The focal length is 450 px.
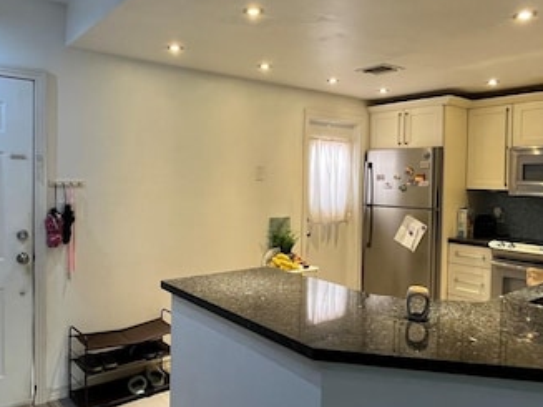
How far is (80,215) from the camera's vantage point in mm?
2836

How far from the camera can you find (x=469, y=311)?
5.70ft

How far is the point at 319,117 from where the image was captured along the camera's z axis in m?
4.36

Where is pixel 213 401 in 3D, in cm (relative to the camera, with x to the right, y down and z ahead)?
(-25, 82, 188)

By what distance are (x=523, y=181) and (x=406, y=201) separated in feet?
3.13

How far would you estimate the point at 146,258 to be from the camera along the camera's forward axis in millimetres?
3188

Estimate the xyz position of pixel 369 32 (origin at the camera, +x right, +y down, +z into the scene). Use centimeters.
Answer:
(53, -96, 255)

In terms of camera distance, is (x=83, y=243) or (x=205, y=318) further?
(x=83, y=243)

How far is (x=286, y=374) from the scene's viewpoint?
1.52 m

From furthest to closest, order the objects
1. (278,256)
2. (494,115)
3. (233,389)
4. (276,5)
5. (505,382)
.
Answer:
(494,115) > (278,256) > (276,5) > (233,389) > (505,382)

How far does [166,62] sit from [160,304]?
1777mm

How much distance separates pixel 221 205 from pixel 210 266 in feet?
1.64

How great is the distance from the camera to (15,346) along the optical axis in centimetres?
261

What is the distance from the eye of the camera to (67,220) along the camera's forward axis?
269cm

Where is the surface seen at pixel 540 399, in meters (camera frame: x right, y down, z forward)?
(0.70, 0.52, 1.31)

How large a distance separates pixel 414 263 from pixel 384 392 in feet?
10.7

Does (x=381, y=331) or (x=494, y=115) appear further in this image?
(x=494, y=115)

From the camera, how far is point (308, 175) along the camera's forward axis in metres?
4.26

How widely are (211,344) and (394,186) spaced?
3152 mm

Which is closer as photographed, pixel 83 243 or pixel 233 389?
pixel 233 389

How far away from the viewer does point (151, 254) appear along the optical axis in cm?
322

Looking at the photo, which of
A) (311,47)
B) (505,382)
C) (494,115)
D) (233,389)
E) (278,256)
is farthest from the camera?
(494,115)

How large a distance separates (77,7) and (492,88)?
3608 millimetres
